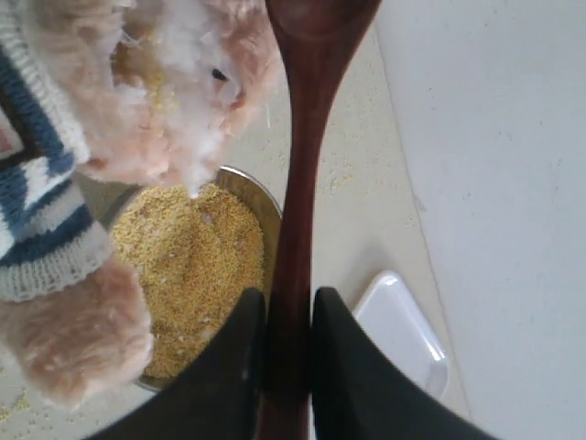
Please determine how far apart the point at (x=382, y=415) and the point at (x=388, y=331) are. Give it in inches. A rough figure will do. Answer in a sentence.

The point at (x=388, y=331) lies at a distance from the point at (x=382, y=415) of about 18 inches.

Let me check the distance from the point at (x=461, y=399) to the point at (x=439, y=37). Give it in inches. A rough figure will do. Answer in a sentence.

The point at (x=461, y=399) and the point at (x=439, y=37) are 18 inches apart.

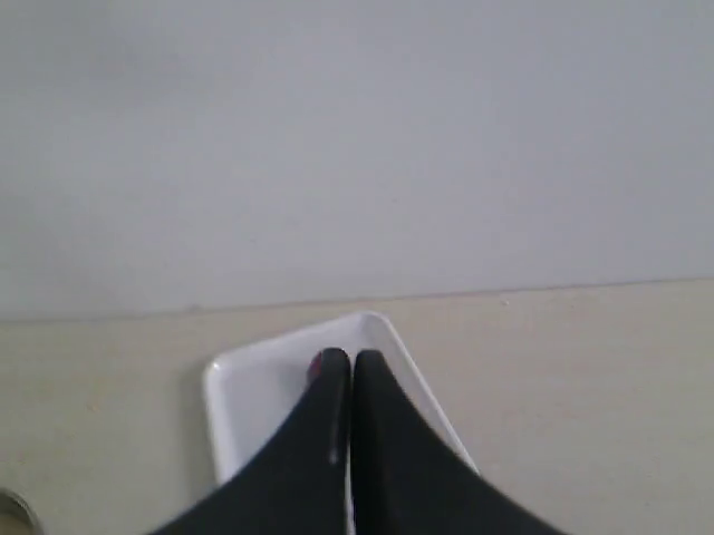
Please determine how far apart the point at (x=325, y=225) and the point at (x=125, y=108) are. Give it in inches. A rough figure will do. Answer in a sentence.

The point at (x=125, y=108) lies at a distance from the point at (x=325, y=225) of about 8 inches.

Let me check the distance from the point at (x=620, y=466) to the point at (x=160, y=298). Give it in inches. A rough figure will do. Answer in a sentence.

The point at (x=620, y=466) and the point at (x=160, y=298) are 19 inches apart.

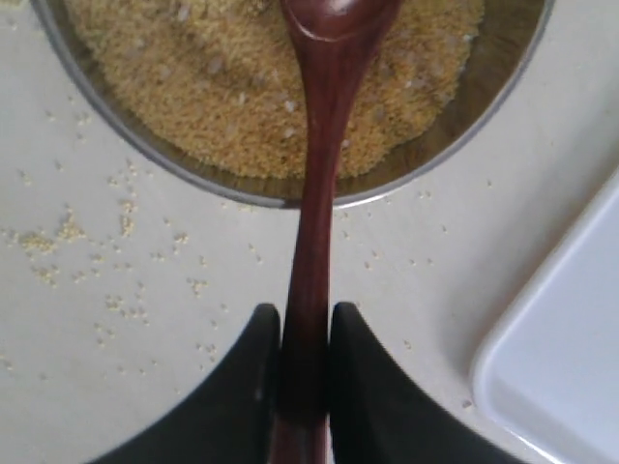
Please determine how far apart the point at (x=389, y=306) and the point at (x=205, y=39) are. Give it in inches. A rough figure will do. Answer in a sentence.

The point at (x=205, y=39) lies at a distance from the point at (x=389, y=306) of about 6 inches.

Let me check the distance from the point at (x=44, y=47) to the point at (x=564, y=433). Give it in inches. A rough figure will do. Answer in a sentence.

The point at (x=44, y=47) and the point at (x=564, y=433) are 13 inches apart.

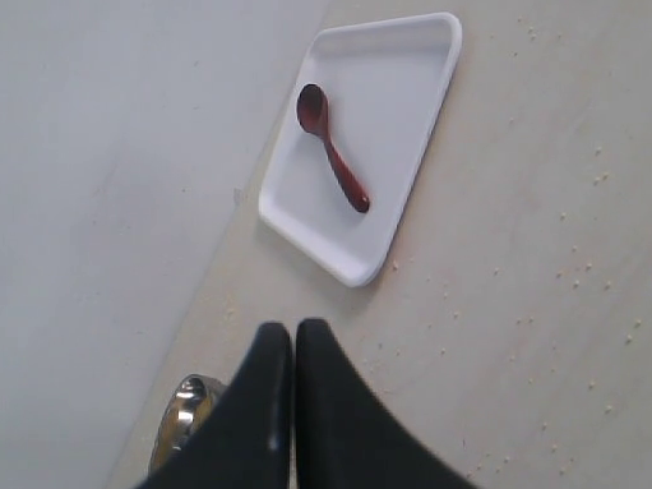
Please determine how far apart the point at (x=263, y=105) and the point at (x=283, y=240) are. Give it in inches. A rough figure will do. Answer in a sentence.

The point at (x=283, y=240) lies at a distance from the point at (x=263, y=105) of about 7 inches.

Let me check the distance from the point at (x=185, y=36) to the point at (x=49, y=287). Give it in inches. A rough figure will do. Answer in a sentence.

The point at (x=185, y=36) and the point at (x=49, y=287) are 13 inches apart.

